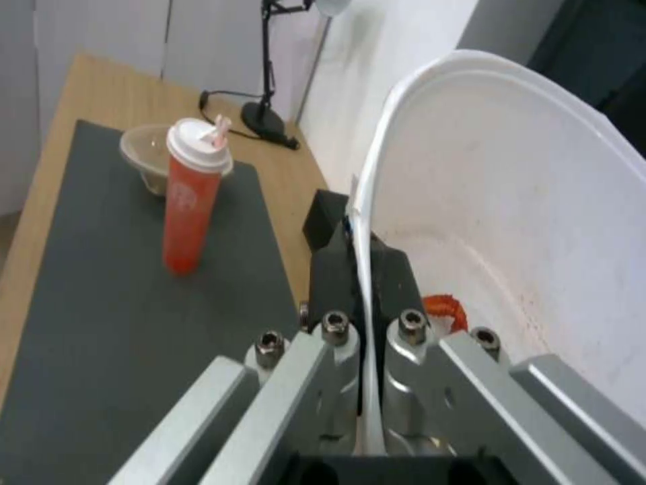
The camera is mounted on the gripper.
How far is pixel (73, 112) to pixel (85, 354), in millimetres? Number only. 477
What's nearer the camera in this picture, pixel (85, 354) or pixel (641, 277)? pixel (641, 277)
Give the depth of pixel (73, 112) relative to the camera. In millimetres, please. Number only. 706
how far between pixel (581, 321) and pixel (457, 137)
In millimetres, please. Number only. 115
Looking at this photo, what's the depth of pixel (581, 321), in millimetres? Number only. 198
